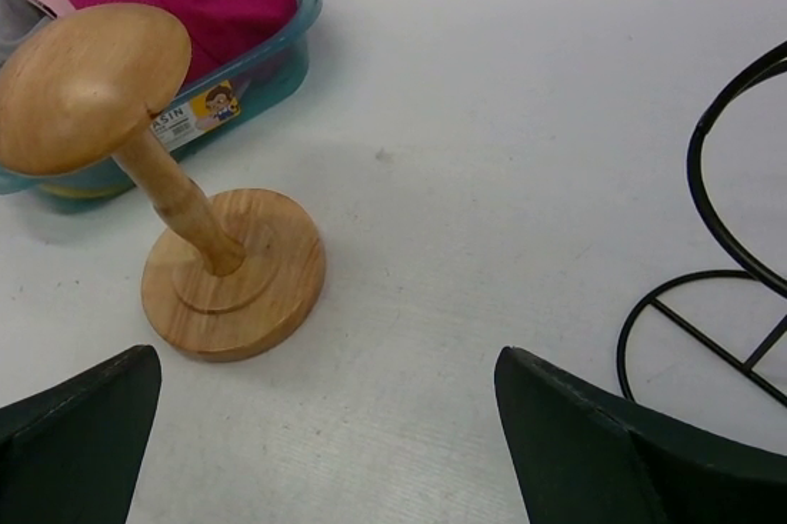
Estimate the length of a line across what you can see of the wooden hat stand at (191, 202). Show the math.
Actual size ≈ 24.9 cm
Edge pixels: (35, 35), (303, 321)
Apparent size = √((303 − 35)² + (321 − 35)²) = 392 px
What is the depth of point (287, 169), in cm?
51.9
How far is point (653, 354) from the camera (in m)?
0.359
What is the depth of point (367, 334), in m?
0.416
